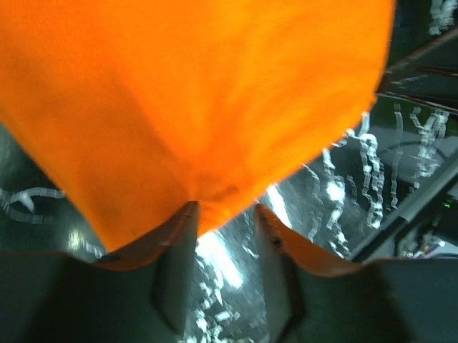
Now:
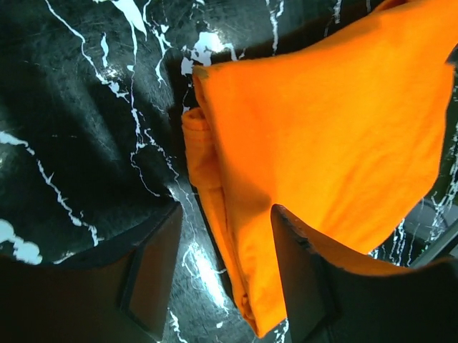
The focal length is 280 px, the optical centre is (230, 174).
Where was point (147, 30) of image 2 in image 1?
out of view
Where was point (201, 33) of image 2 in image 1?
out of view
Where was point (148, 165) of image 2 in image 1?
moved
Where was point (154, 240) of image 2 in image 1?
on the gripper
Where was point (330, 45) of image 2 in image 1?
out of view
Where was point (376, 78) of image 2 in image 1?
out of view
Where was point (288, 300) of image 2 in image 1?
on the gripper
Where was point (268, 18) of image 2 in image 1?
out of view
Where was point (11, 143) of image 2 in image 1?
out of view
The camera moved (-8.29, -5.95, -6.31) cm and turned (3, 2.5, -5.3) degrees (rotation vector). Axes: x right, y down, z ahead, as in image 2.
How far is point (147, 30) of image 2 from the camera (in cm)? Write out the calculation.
Match in image 1: out of view, so can't triangulate
Estimated depth ≈ 11.5 cm
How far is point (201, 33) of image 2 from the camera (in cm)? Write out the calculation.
Match in image 1: out of view, so can't triangulate
Estimated depth ≈ 12.8 cm
